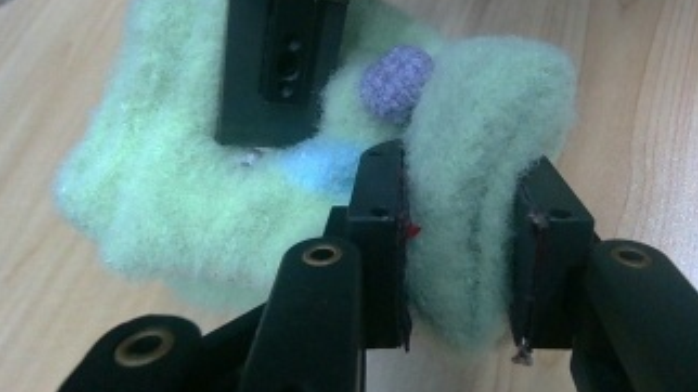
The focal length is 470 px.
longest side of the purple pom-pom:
1.6 cm
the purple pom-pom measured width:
1.2 cm
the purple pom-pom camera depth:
9.5 cm
